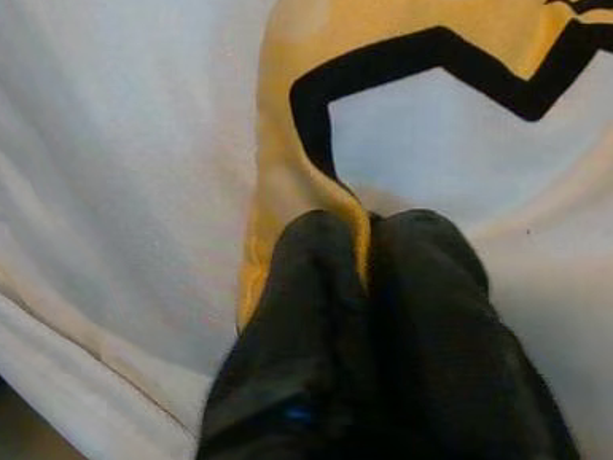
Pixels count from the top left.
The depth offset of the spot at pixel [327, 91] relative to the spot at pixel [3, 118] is -4.3 cm.
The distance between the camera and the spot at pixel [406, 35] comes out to 11.1 cm.
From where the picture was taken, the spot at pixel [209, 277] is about 13.4 cm away.
